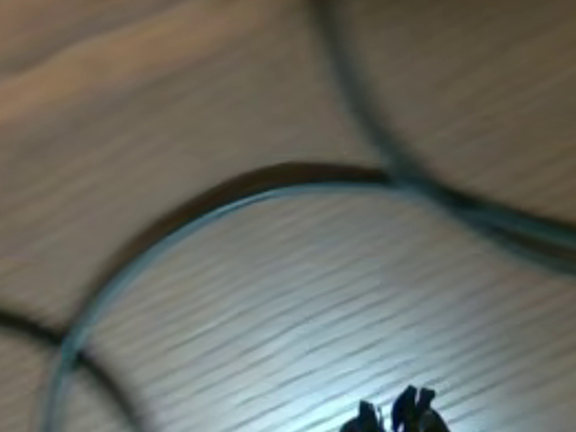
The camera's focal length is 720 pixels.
distance camera the spot at pixel <438, 65>
(in meters) Leave out the unit. -> 0.216
For this image, determine the depth of the spot at pixel <360, 181>. (in meters) Leave out the unit. -> 0.223
Let me check the distance from the spot at pixel <160, 300> to the spot at pixel <442, 76>. (in meters) Leave out the unit. -> 0.113
How far back from the lens is the spot at pixel <160, 300>, in meters? Leave out the unit. -> 0.234
What is the distance between the camera and the spot at pixel <58, 225>, in meters? Leave out the unit. -> 0.233
Straight-line distance, the spot at pixel <438, 65> to the spot at pixel <360, 181>, in meters? Leave out the unit. -> 0.043
How far is the spot at pixel <118, 311> from me, looking through this camera, in meters? Leave out the unit. -> 0.235
